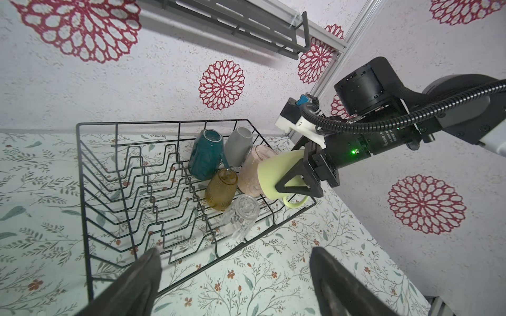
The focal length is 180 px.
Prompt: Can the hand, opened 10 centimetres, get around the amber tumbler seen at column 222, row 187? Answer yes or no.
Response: Yes.

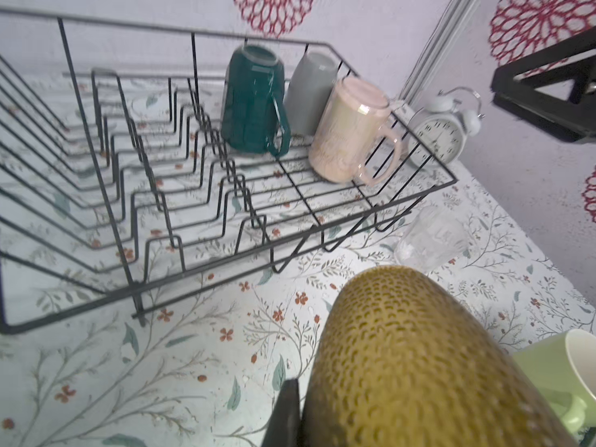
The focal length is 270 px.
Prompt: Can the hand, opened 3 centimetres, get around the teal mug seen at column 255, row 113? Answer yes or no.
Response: No.

